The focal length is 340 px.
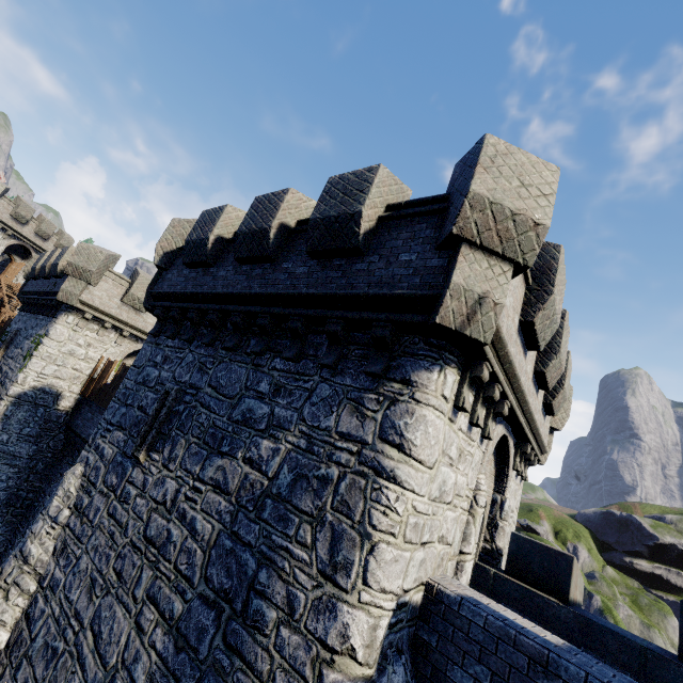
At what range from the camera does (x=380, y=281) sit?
588 centimetres

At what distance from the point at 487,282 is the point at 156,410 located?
8.03m

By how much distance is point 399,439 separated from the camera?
496 cm

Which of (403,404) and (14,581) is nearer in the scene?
(403,404)

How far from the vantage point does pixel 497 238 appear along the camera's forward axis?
506 cm

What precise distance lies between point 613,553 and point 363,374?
76.3 meters

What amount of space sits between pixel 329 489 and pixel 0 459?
751 inches

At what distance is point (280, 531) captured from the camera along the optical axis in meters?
5.29

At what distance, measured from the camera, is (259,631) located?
4770 millimetres

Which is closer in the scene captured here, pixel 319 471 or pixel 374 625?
pixel 374 625

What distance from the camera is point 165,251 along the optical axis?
11227mm

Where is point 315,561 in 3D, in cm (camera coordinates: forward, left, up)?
(479, 37, -309)

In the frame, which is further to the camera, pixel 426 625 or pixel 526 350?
pixel 526 350

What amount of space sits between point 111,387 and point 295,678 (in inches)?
633

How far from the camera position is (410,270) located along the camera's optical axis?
5629 mm

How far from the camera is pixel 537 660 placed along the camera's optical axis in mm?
4148

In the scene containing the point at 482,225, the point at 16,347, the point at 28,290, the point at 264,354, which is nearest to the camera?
the point at 482,225

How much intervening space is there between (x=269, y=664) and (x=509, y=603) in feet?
19.5

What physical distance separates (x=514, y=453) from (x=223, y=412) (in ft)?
27.2

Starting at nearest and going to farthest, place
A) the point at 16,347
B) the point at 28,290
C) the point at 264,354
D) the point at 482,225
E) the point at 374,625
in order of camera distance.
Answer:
the point at 374,625, the point at 482,225, the point at 264,354, the point at 16,347, the point at 28,290

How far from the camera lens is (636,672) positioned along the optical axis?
6.10 meters

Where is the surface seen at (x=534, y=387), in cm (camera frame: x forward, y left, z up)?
(883, -498, -120)

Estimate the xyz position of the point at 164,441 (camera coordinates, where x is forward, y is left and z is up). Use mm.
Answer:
(7902, 4087, -2309)
